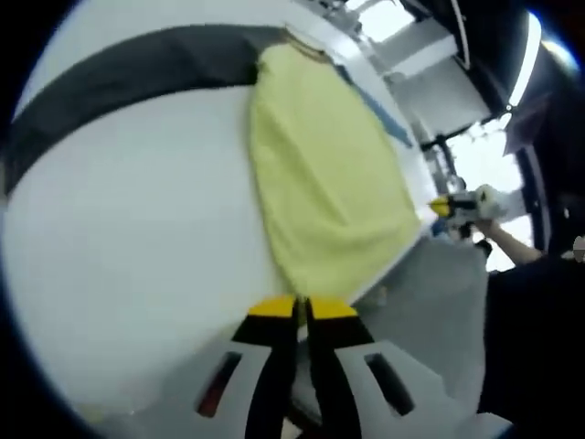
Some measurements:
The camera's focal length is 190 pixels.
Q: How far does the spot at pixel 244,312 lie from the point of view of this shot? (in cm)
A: 11.1 centimetres
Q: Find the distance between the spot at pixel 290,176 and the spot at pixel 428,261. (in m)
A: 0.326 metres
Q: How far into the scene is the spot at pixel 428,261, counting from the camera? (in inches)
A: 12.4 inches
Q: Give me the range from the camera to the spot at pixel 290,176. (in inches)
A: 6.4 inches
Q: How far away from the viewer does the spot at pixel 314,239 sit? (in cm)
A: 16.3 centimetres
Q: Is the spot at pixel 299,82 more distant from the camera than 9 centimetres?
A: yes
